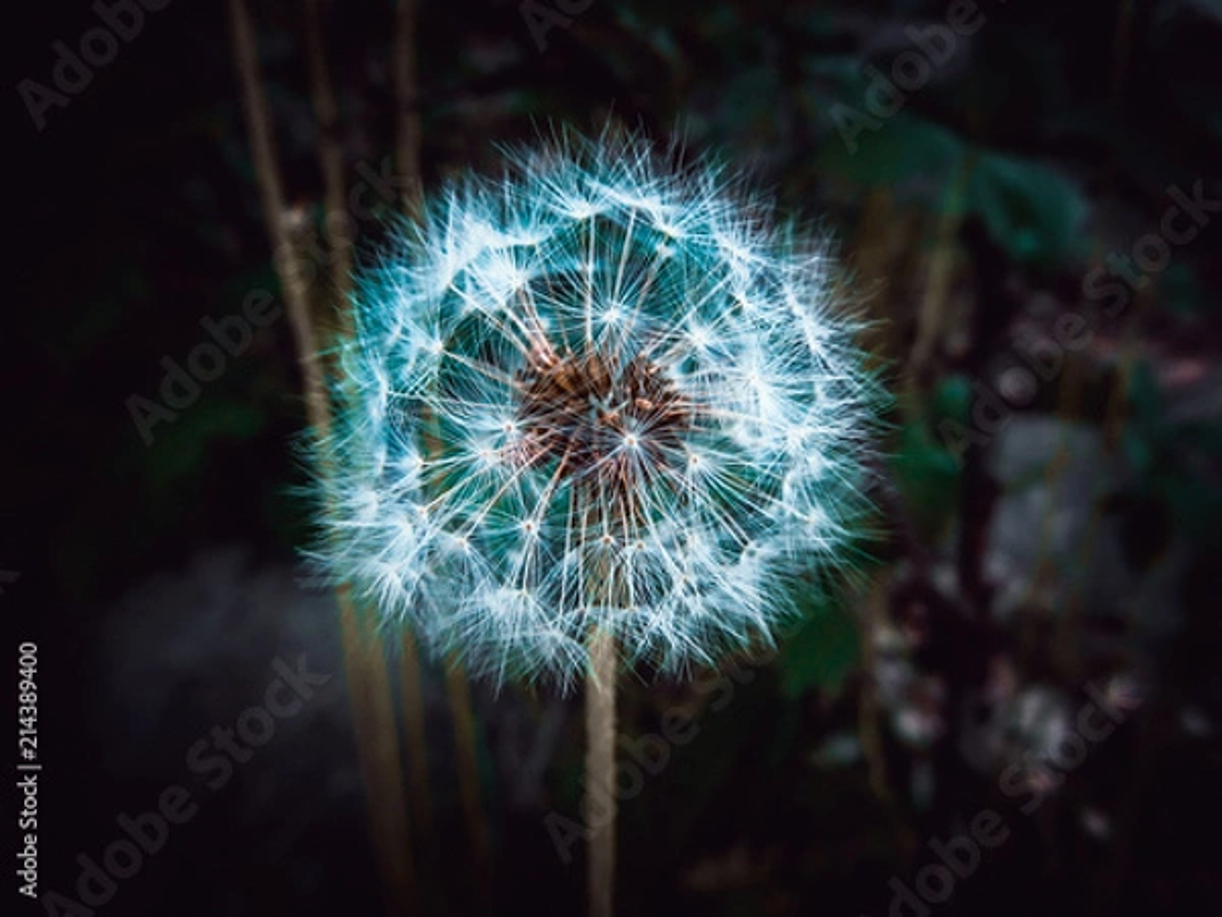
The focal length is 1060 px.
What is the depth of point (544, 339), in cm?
9.1
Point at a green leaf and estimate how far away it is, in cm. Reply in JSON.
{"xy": [1027, 208], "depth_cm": 12.7}
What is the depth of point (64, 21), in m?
0.110
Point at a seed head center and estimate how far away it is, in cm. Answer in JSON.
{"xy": [599, 416], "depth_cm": 8.6}
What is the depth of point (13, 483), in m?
0.118
